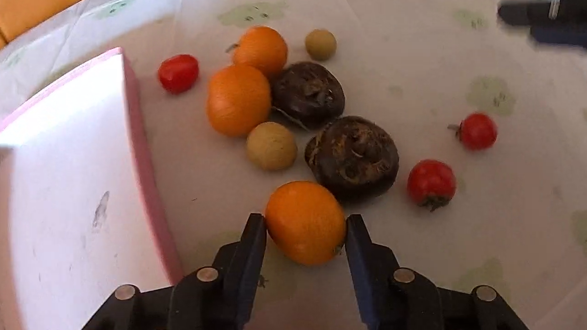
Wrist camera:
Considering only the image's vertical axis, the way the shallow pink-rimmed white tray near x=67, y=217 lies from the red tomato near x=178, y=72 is down.
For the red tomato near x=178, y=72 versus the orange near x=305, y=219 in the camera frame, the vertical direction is up.
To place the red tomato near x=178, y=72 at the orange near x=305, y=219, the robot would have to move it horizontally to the right in the image.
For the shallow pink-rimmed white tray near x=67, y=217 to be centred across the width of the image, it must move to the right.
